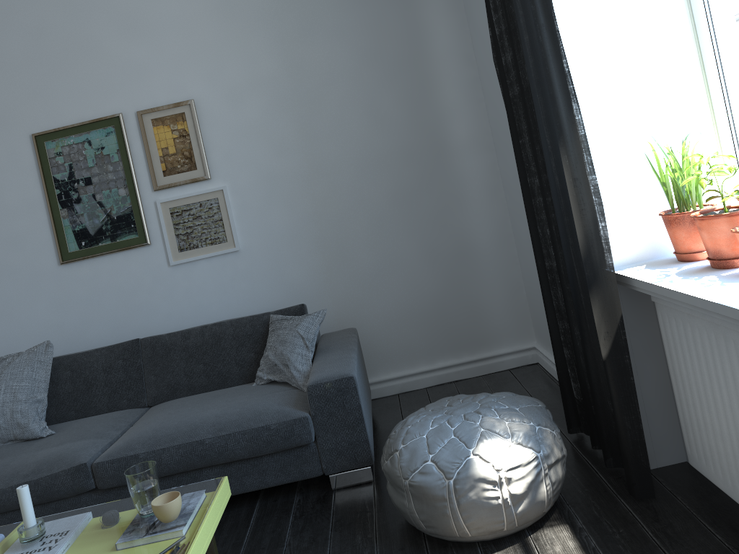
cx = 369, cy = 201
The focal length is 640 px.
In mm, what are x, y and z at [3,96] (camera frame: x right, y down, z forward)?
(-2232, -640, 3873)

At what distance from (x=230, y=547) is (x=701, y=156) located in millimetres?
2230

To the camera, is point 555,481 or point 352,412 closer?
point 555,481

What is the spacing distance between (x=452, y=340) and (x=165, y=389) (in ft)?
5.55

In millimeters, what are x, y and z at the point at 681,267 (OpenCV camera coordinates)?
(1043, 223, 2124)

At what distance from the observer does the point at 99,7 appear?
153 inches

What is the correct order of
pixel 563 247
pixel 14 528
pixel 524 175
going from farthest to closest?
pixel 14 528 → pixel 524 175 → pixel 563 247

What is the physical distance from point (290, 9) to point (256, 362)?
2.11 m

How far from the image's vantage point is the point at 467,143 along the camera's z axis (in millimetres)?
3913

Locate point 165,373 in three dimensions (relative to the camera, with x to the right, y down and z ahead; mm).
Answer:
(-1114, 940, 3472)

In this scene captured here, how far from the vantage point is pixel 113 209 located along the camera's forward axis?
153 inches

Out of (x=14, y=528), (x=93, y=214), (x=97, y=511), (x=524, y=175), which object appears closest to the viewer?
(x=524, y=175)

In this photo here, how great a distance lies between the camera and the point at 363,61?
3901 millimetres

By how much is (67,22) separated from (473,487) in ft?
11.4

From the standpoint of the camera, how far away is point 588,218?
2.15 m

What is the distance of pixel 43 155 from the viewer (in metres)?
3.87

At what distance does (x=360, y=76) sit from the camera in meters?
3.90

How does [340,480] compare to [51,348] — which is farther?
[51,348]

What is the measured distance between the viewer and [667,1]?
2.37 meters

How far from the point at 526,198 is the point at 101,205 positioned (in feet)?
8.47

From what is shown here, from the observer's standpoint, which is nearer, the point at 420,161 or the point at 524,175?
the point at 524,175

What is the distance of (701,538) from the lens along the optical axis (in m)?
1.92

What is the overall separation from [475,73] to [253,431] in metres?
2.42
